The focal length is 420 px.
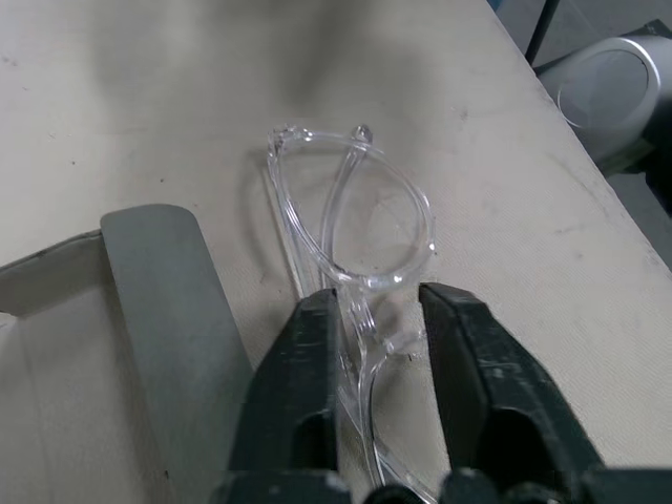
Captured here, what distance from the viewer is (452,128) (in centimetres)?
13.3

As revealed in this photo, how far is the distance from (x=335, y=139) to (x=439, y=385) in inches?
3.26

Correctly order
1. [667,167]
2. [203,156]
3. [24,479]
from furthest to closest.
[667,167], [203,156], [24,479]

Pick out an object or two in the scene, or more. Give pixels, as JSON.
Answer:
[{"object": "glasses", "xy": [352, 227]}]

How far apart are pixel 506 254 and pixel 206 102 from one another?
0.105 m

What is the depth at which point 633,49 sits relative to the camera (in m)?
0.248

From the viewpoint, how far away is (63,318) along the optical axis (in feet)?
0.359

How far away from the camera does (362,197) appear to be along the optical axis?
128 mm

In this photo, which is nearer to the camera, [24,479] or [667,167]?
[24,479]

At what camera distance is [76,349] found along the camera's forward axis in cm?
10.7

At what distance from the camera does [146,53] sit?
140mm

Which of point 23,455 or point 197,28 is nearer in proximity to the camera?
point 23,455

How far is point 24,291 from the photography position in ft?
0.341

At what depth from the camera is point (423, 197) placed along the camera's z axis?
0.414 ft

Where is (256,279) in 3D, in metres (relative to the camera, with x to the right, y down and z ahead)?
(-0.022, 0.007, 0.118)

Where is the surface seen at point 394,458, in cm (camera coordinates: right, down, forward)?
(1.4, 5.0, 10.1)

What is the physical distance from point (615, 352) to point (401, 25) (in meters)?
0.126

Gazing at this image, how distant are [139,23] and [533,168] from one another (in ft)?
0.471
